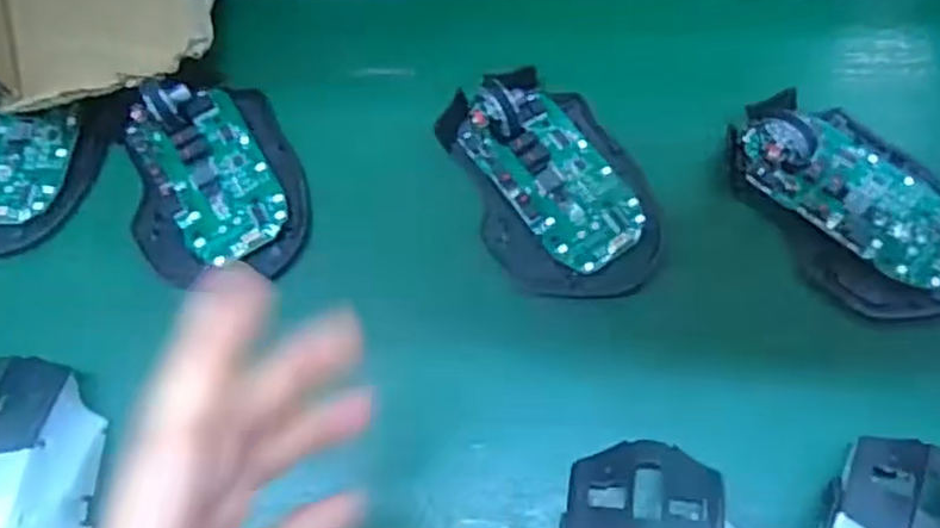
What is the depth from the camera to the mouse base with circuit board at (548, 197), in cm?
35.6
